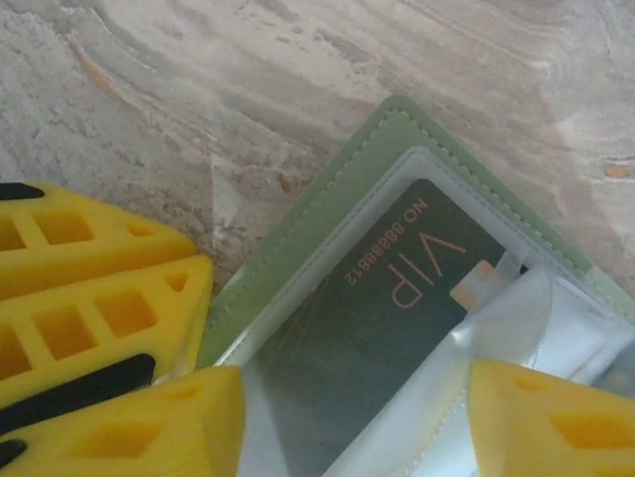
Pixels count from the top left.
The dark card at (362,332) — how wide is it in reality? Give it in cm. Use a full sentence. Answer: A grasp on the dark card at (362,332) requires a jaw opening of about 2.9cm.
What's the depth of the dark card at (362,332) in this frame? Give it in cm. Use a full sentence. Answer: In this image, the depth of the dark card at (362,332) is roughly 11.5cm.
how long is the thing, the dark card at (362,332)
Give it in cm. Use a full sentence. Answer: The true length of the dark card at (362,332), not its pixel size, is 6.9cm.
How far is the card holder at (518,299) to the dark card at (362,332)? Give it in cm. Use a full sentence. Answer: Going straight from the card holder at (518,299) to the dark card at (362,332) covers 3.6cm.
